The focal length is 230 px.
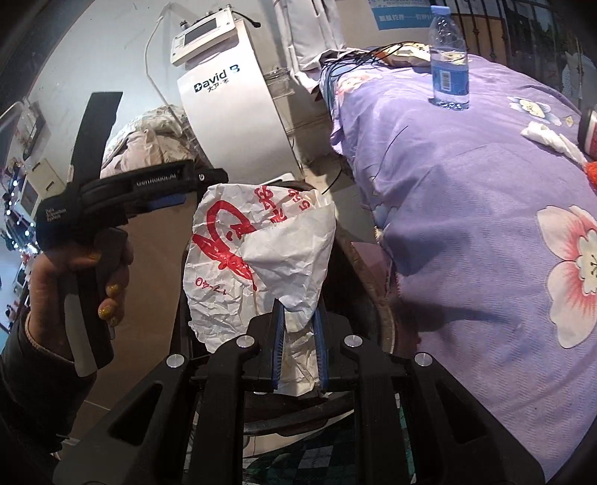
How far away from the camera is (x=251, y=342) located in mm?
74

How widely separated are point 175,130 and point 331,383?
1.234 metres

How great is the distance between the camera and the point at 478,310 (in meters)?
0.119

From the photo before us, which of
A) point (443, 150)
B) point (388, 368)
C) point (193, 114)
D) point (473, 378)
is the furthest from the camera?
point (193, 114)

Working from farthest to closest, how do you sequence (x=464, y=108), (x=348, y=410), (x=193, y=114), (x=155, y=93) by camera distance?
(x=155, y=93) → (x=193, y=114) → (x=464, y=108) → (x=348, y=410)

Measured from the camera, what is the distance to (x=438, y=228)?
178 mm

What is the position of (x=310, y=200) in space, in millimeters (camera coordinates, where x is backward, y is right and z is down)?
(-129, 6, -23)

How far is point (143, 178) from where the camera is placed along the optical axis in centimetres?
11.6

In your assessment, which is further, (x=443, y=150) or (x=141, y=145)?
(x=141, y=145)

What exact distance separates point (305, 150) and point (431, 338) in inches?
56.61

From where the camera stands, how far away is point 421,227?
201 mm

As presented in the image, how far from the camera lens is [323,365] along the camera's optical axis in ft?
0.227

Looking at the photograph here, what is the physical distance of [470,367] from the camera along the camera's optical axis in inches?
4.04

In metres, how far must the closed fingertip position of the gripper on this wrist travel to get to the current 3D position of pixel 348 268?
0.096

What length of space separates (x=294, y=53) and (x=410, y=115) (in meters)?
0.861

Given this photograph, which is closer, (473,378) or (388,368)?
(388,368)

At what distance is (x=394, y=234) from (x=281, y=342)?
0.670 feet

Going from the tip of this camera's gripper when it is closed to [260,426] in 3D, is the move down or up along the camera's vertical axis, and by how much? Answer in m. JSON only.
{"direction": "down", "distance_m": 0.107}

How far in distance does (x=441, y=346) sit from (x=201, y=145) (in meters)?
0.999

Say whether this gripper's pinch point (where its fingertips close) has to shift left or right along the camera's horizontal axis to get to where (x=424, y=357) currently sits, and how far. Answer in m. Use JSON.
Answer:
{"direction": "right", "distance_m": 0.043}

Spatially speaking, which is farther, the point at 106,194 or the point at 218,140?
the point at 218,140

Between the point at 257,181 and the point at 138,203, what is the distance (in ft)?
3.116

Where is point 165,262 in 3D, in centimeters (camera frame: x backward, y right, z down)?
(-89.4, -59.8, 9.5)

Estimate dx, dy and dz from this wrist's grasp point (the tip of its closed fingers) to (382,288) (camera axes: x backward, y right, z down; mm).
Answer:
(-55, 69, 3)

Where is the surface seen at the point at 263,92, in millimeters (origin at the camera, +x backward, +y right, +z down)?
(-726, -135, -559)

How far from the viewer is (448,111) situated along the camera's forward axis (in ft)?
0.836

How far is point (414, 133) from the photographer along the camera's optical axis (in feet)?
0.806
